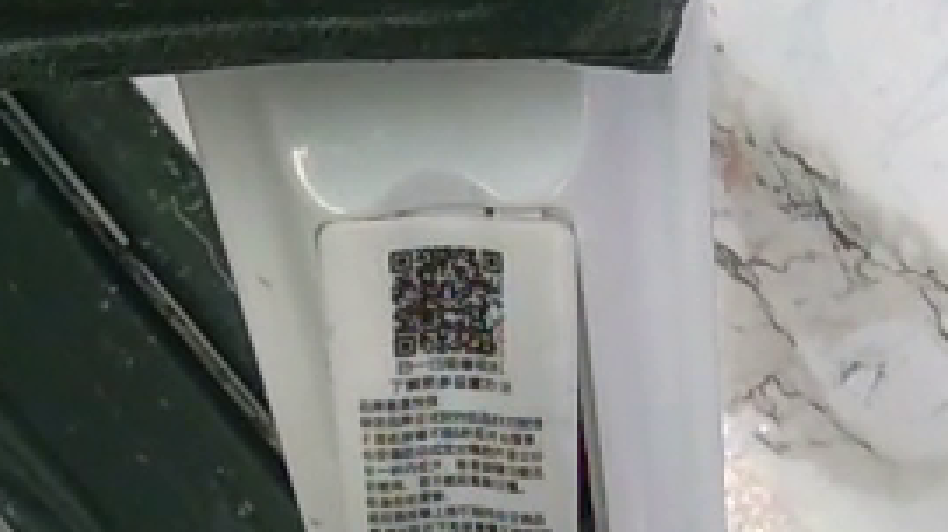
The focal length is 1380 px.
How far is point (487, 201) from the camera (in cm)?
12.6
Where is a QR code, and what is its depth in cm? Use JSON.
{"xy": [446, 292], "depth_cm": 13.0}
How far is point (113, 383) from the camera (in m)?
0.312
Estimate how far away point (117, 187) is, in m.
0.299
